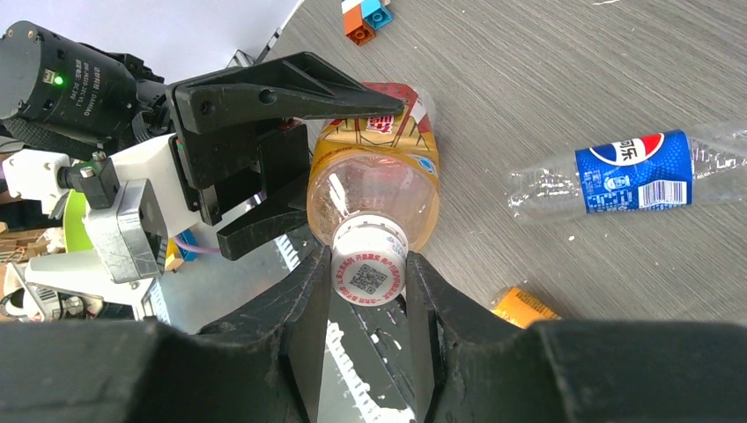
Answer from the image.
Prompt: With a reach of 1 inch from the fingertips, would the gripper be able to touch the white cap located at (369, 241) without moving the arm? Write 1 for yes and 0 for no.
Response: 1

Prompt: Would the gripper's fingertips be past the bottle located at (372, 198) after a 2 inches push forward? Write 1 for yes and 0 for no.
Response: 1

